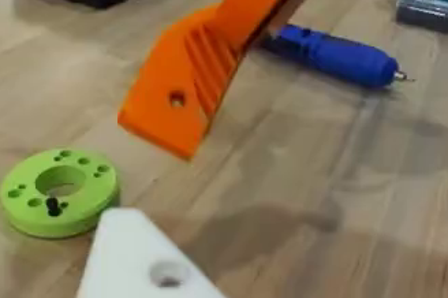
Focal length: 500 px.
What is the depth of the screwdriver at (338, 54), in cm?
58.1
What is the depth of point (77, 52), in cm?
60.5
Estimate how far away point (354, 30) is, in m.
0.735
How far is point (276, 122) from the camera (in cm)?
52.2
